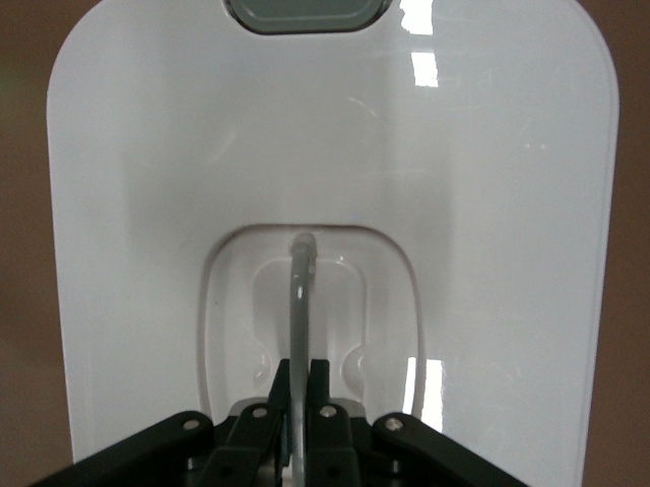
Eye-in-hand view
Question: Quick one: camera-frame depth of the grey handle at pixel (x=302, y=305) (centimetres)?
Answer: 15.6 centimetres

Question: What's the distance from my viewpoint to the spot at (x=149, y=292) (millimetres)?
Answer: 181 millimetres

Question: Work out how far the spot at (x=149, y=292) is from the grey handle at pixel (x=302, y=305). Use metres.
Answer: 0.076 metres

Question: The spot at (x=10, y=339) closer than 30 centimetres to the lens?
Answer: no

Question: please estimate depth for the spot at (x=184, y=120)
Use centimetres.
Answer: 16.6 centimetres

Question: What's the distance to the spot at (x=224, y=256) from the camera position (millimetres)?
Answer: 178 millimetres

